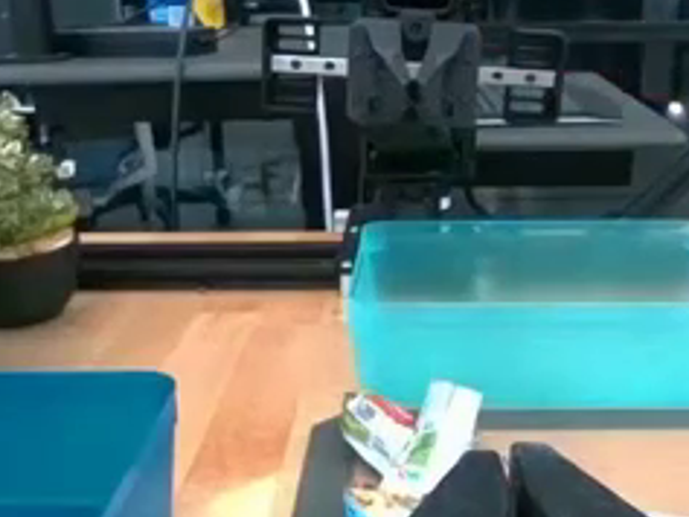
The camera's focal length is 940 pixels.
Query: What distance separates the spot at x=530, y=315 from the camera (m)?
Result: The camera is 0.527 metres from the spot at x=530, y=315.
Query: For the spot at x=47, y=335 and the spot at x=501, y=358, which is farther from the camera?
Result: That would be the spot at x=47, y=335.
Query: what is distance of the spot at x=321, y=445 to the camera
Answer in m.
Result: Roughly 0.510 metres.
